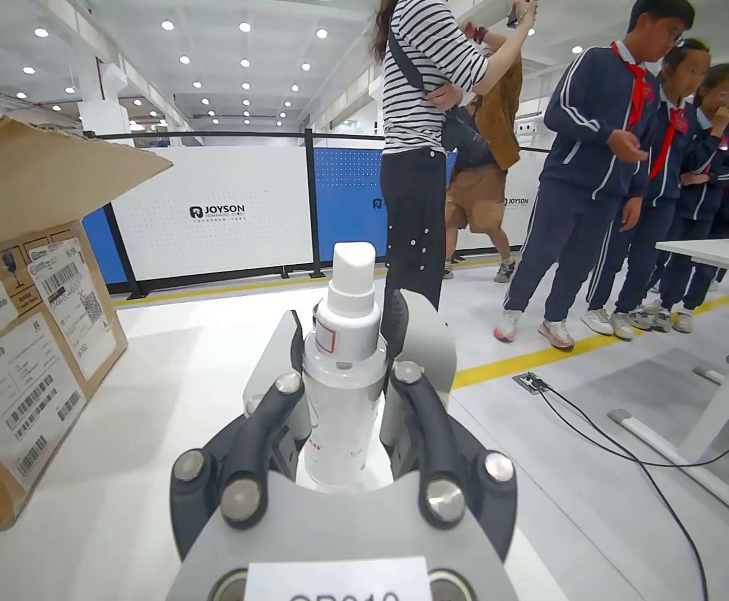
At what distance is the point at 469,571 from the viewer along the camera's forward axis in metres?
0.05

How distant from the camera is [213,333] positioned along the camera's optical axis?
1.149ft

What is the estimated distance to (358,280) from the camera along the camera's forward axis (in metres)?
0.09

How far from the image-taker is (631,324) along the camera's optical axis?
1693mm

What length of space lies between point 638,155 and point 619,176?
23.1cm

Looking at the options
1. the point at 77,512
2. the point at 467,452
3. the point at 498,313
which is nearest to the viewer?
the point at 467,452

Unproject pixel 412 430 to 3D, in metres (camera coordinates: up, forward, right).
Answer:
(-0.037, 0.076, 0.015)

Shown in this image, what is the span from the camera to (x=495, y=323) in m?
1.75

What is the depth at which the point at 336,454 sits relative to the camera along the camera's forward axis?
0.12m

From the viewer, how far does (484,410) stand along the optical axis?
110.7cm

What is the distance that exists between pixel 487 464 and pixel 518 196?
12.400ft

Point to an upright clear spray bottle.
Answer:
(342, 374)

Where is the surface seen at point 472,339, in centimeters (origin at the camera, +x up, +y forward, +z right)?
(-24.1, 158.9, 65.9)

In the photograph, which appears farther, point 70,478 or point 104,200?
point 104,200

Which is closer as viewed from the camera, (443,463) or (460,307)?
(443,463)

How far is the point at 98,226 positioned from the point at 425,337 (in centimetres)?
267.9

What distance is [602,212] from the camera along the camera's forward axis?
124.5 cm

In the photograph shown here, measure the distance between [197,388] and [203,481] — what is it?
0.24 meters
